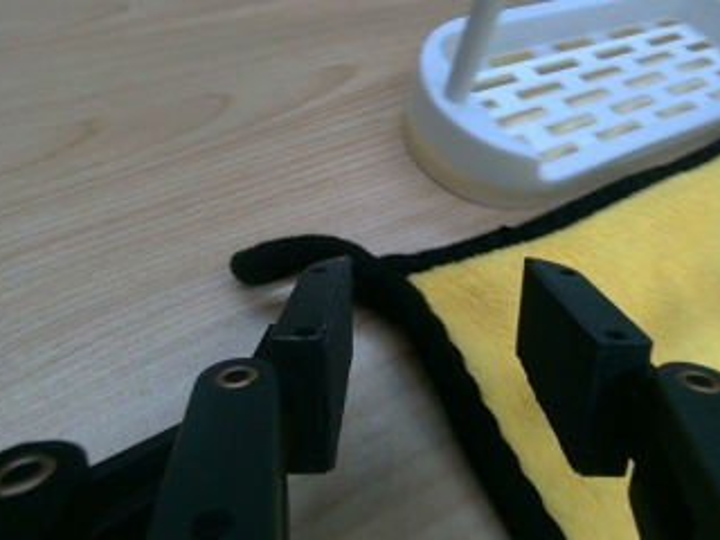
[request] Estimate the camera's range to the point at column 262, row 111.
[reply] It's about 172 millimeters away.
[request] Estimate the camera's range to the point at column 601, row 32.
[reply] It's about 196 millimeters away.
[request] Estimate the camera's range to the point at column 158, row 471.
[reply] It's about 66 millimeters away.
